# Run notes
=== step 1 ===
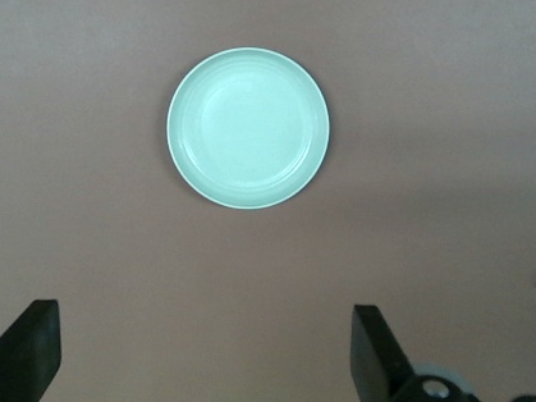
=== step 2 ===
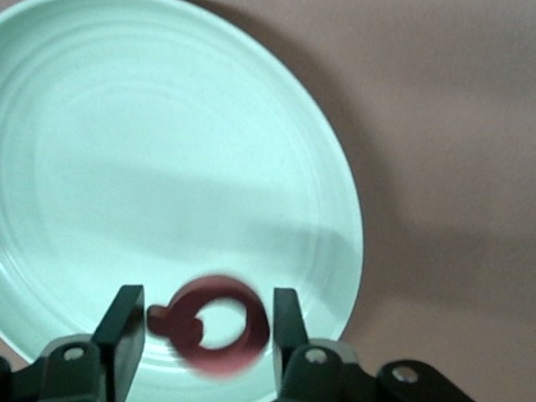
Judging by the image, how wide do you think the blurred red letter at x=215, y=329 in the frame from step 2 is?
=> 3.2cm.
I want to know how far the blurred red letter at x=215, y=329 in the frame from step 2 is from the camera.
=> 23.4cm.
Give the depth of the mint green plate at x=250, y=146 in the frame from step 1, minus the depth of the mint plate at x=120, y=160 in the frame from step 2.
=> 40.4cm.
